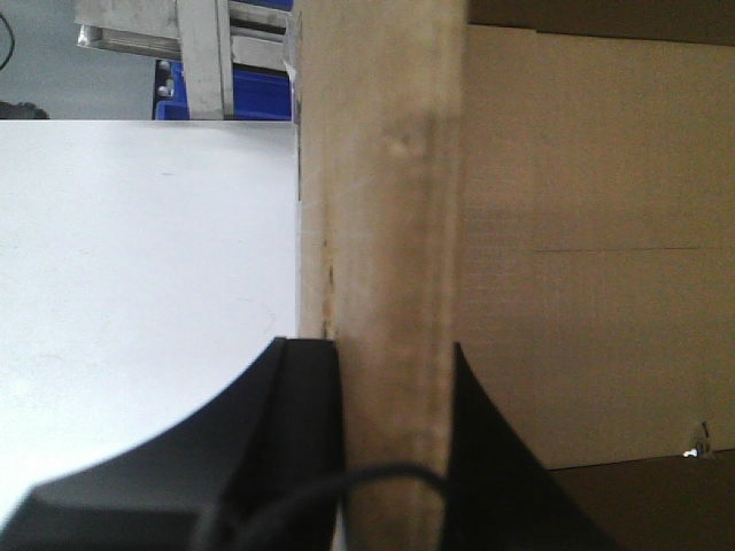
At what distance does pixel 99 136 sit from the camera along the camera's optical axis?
0.809 m

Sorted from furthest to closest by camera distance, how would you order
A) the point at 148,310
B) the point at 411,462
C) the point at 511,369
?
the point at 148,310, the point at 511,369, the point at 411,462

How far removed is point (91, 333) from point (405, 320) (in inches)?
22.64

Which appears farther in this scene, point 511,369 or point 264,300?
point 264,300

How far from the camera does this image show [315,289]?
151 millimetres

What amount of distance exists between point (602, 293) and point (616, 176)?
2.83 inches

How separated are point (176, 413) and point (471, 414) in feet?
1.592

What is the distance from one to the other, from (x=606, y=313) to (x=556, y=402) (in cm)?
6.2

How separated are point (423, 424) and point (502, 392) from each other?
281 mm

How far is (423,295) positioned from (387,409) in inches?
0.69

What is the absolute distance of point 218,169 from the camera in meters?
0.798

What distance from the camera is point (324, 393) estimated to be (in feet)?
0.304

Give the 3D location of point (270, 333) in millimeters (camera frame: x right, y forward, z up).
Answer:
(-87, 598, -88)

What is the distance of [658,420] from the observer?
0.350m

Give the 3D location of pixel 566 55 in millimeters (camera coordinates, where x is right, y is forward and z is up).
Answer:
(127, 339, 116)

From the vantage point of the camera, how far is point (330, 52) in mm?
135

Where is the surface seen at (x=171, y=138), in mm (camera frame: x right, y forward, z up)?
(-265, 831, 164)

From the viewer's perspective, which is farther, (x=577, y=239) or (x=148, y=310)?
(x=148, y=310)

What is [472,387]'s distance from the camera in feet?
0.305

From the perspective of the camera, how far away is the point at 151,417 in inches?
20.28

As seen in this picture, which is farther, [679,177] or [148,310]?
[148,310]

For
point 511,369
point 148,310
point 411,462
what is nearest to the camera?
point 411,462

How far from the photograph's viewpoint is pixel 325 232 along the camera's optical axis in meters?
0.129
